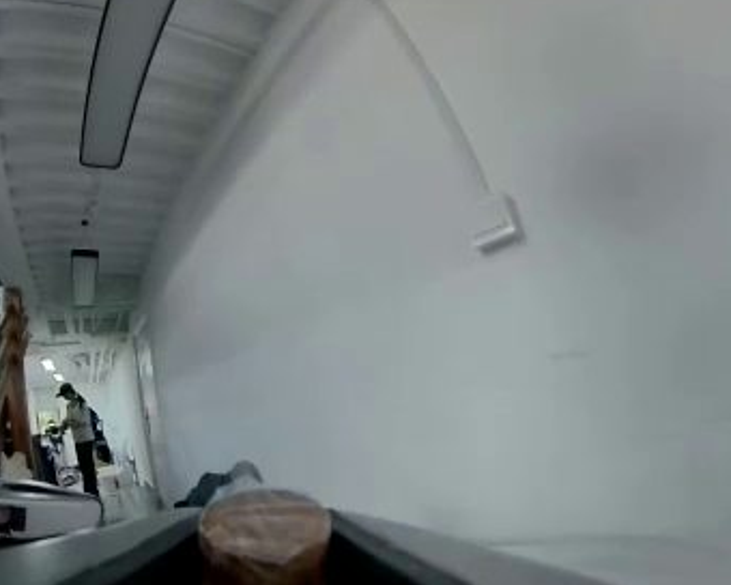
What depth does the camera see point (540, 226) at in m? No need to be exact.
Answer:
0.6 metres.
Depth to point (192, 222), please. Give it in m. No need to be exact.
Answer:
1.8 metres.
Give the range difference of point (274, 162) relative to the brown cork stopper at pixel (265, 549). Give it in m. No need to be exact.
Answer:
1.1 metres.
